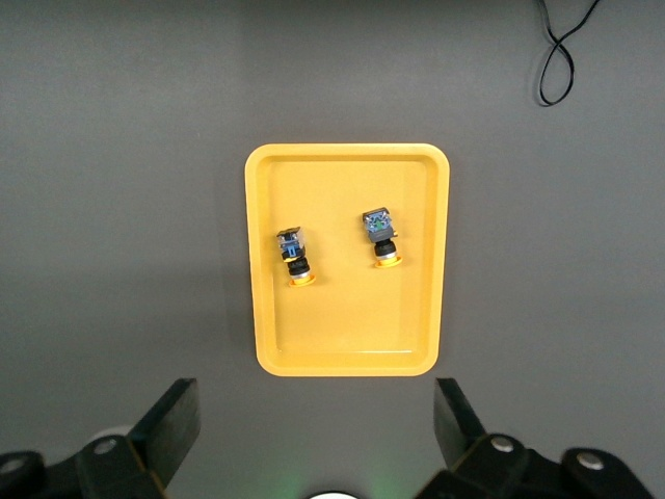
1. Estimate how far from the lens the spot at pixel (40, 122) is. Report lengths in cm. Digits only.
53.4
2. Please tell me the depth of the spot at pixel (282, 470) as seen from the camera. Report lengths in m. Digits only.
0.672
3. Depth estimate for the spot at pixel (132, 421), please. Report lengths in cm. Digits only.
65.2
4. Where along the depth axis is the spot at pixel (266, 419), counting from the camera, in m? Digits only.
0.647
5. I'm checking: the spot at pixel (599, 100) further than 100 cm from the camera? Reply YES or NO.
NO.
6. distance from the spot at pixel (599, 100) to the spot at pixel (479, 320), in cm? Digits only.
33.5
